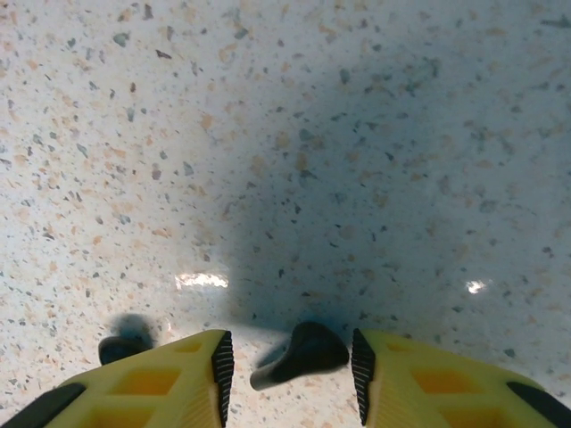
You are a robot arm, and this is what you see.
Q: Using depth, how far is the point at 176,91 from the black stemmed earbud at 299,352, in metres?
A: ~0.075 meters
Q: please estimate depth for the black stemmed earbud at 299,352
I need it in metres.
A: ~0.093 meters
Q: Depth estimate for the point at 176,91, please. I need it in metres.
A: ~0.088 meters
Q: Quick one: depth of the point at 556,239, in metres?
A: ~0.078 meters
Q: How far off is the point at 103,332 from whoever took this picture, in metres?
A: ~0.116 meters
